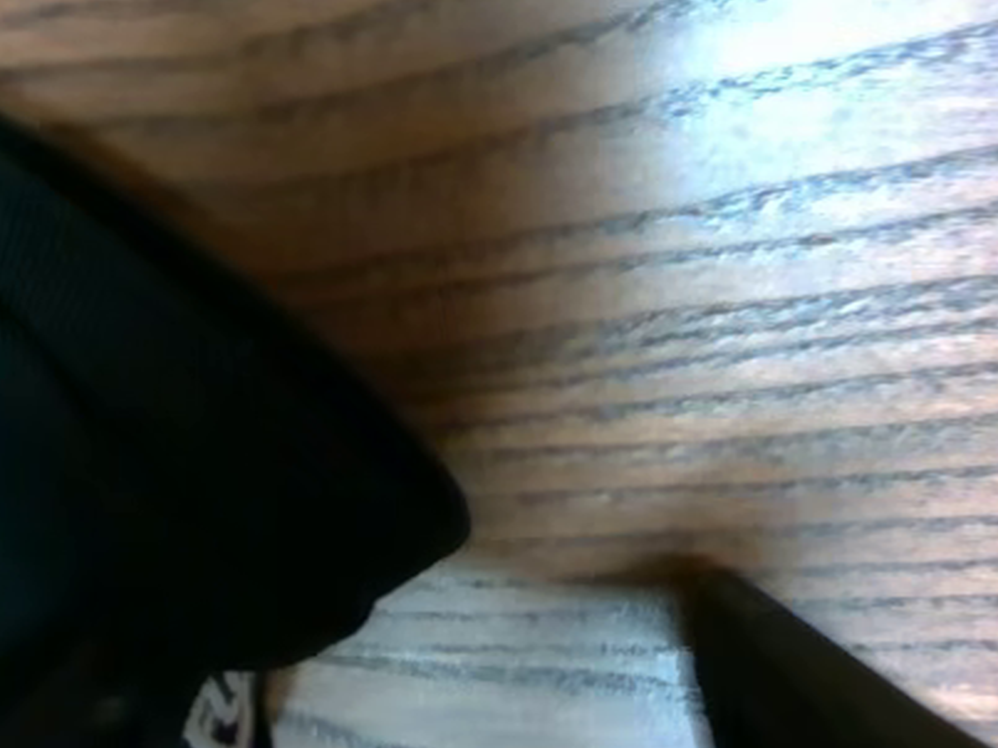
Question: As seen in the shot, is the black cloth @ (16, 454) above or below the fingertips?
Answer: Above.

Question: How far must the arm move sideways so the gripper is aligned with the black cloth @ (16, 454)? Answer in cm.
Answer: 5 cm left.

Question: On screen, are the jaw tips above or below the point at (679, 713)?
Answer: Above.

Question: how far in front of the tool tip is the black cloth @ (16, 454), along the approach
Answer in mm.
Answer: 8 mm.

